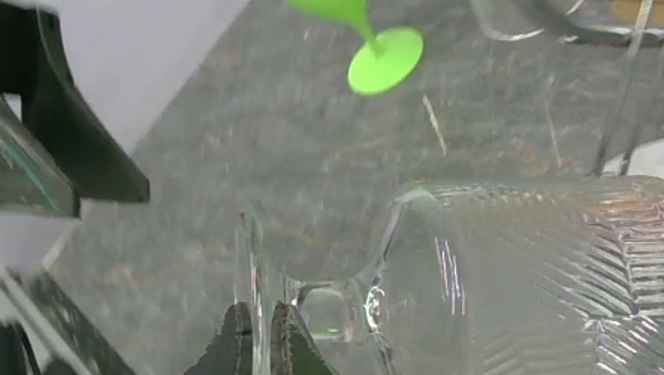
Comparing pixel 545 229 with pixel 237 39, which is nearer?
pixel 545 229

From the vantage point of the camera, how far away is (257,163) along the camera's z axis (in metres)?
0.621

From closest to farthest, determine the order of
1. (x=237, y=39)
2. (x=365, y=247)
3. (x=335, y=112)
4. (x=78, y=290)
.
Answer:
(x=365, y=247) → (x=335, y=112) → (x=78, y=290) → (x=237, y=39)

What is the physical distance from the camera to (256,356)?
10.7 cm

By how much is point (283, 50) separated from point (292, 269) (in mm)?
289

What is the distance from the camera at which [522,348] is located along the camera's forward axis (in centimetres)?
14.6

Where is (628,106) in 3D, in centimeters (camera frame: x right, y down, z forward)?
(19.3, -5.2, 44.9)

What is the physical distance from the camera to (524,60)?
52.1 cm

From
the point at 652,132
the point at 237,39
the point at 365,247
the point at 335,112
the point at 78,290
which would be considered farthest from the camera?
the point at 237,39

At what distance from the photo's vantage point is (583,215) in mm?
163

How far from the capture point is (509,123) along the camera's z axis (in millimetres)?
492

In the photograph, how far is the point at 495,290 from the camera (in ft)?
0.484

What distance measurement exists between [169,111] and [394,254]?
0.650 m

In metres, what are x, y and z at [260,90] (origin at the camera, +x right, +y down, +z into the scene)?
(-0.077, -0.102, 0.690)

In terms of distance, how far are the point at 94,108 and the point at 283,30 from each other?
0.260 metres

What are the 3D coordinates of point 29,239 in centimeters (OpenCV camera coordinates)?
(-38.2, 6.5, 77.7)

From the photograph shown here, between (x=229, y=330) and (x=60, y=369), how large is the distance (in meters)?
0.547

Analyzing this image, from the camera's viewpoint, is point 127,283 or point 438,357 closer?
point 438,357

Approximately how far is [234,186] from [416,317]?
48.0 centimetres

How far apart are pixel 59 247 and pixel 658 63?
624 mm

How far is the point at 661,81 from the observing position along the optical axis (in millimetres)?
448

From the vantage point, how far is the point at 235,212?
59.8cm

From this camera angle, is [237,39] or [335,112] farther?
[237,39]
